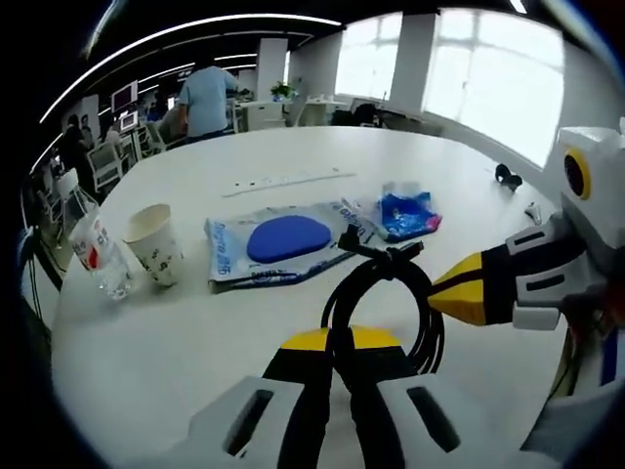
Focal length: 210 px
<question>If a grayscale depth render shows close things white and distant things black, which would be blacker, the paper cup or the blue disc?
(A) the blue disc
(B) the paper cup</question>
<answer>A</answer>
<question>If the white power strip were moved to exactly where the paper cup is, would it look smaller in the photo?
(A) no
(B) yes</question>
<answer>A</answer>
<question>When the wrist drifts left in the image from above the paper cup, is it going away from or toward the white power strip?
(A) toward
(B) away from</question>
<answer>B</answer>
<question>To push the paper cup out of the shot without it ever being centred, should the camera turn right or left?
(A) left
(B) right</question>
<answer>B</answer>
<question>In a nearest-first ordering of the white power strip and the blue disc by distance from the camera, would placing the blue disc second be correct or wrong?
(A) wrong
(B) correct</question>
<answer>A</answer>
<question>Which has less clearance from the photo's bottom edge, the white power strip or the paper cup?
(A) the paper cup
(B) the white power strip</question>
<answer>A</answer>
